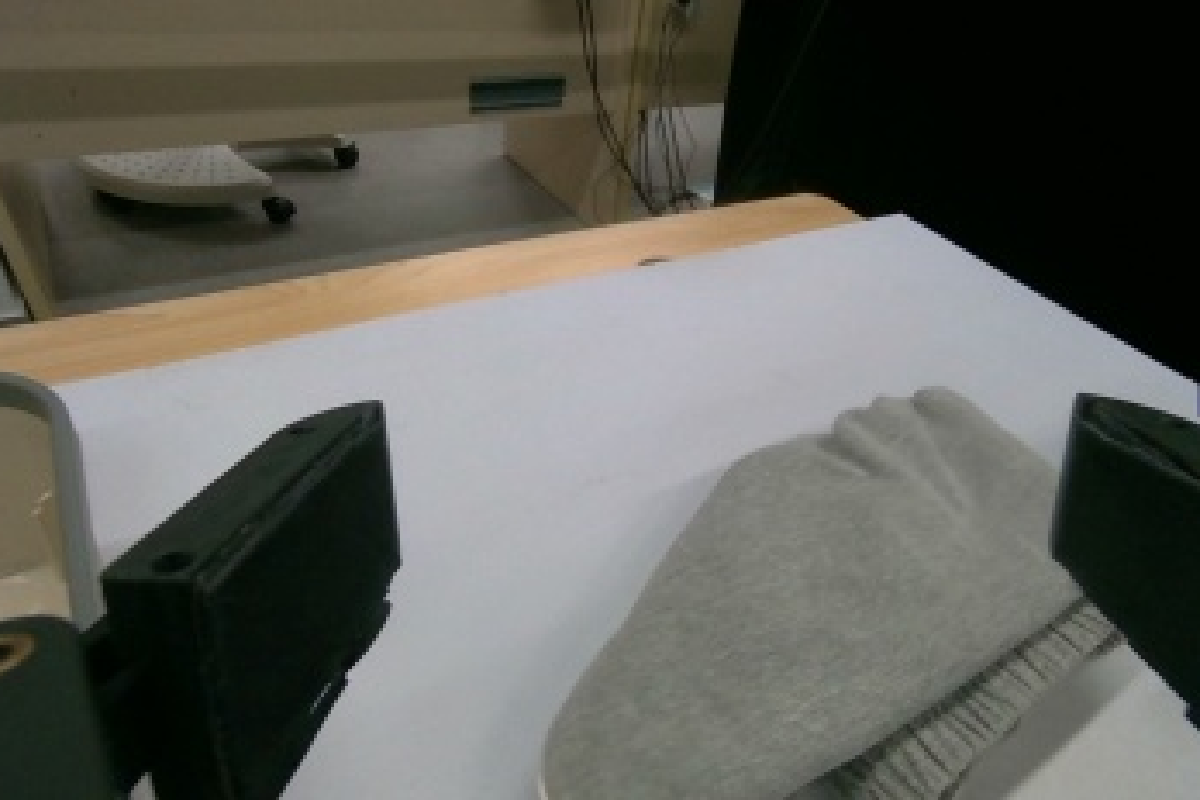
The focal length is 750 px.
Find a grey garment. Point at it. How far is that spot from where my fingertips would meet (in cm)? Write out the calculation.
Where the fingertips would meet: at (709, 436), depth: about 11.4 cm
Grey garment: at (856, 584), depth: about 26.3 cm
Forward = object depth - fingertip depth = 26.3 - 11.4 = 14.9 cm
Right of the fingertips: about 6.5 cm
Down from the fingertips: about 6.2 cm
Distance = sqrt(forward^2 + right^2 + down^2) = sqrt(14.9^2 + 6.5^2 + 6.2^2) = 17.4 cm
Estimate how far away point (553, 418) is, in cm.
39.9
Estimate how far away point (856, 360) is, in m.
0.49
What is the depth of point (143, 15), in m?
1.13
